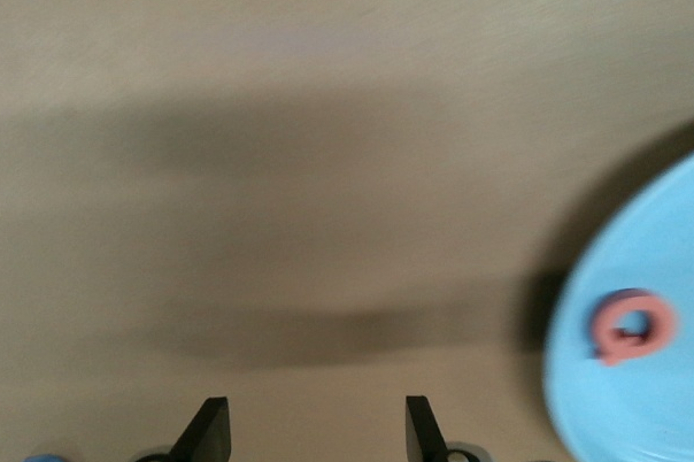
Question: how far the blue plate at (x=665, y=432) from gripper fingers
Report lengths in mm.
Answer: 181

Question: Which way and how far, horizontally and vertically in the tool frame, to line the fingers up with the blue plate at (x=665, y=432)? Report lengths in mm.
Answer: right: 170, down: 37

